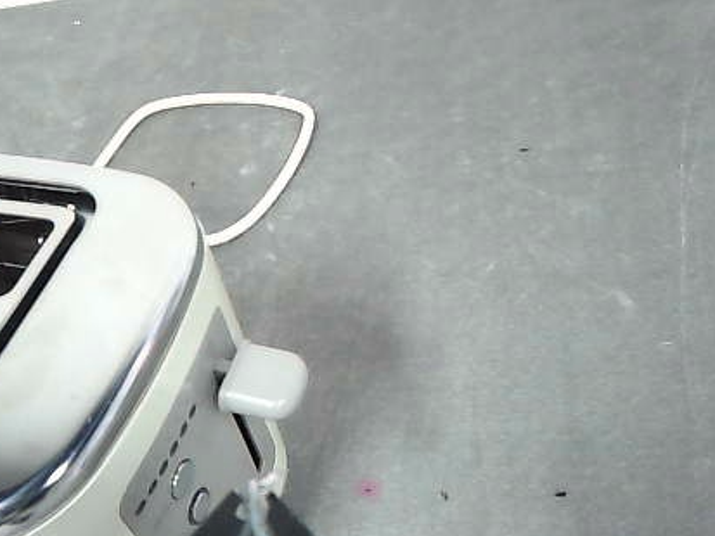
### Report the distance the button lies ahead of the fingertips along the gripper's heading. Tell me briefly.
0.143 m forward.

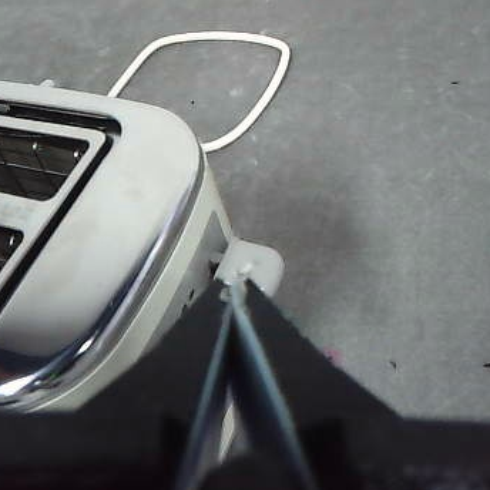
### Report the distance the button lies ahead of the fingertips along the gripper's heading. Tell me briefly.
0.139 m forward.

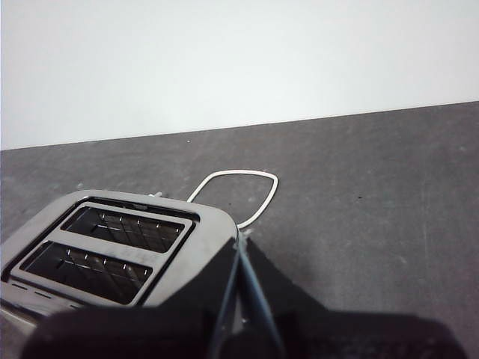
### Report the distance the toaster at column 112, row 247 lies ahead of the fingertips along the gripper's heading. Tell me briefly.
0.154 m forward.

